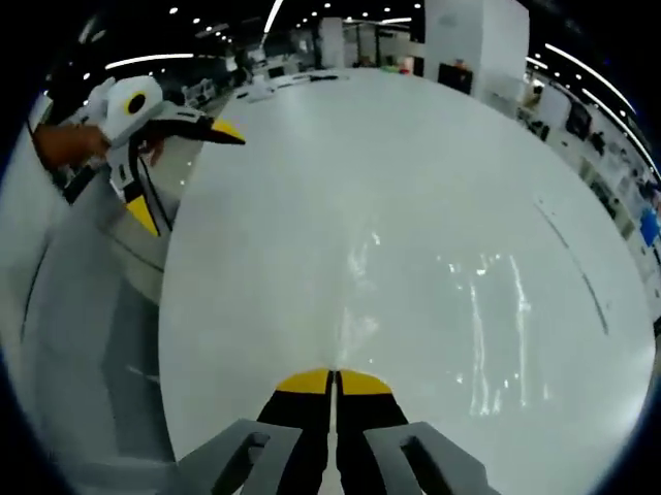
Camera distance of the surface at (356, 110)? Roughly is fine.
18in from the camera.

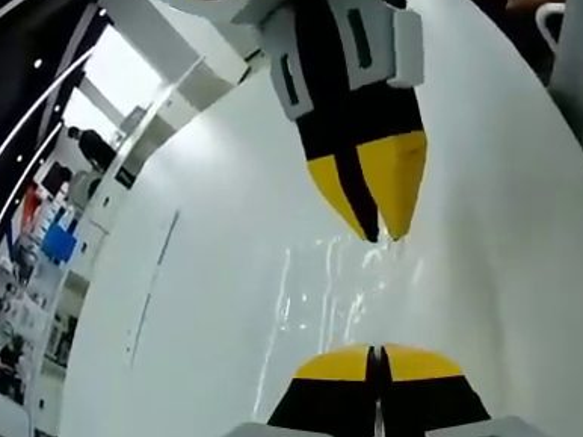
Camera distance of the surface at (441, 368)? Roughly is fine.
3in from the camera.

